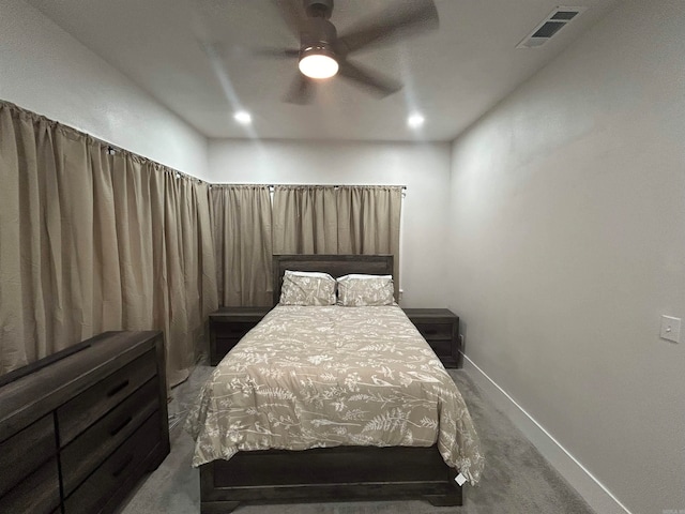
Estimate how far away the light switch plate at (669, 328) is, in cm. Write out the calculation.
Edge pixels: (670, 316), (670, 342)
Physical span ≈ 11.2 cm
Span in the image = 342 − 316 = 26 px
Focal length ≈ 290 px
Distance from the camera = focal length × physical span ÷ span in the image = 290 × 11.2 ÷ 26 = 124.9 cm
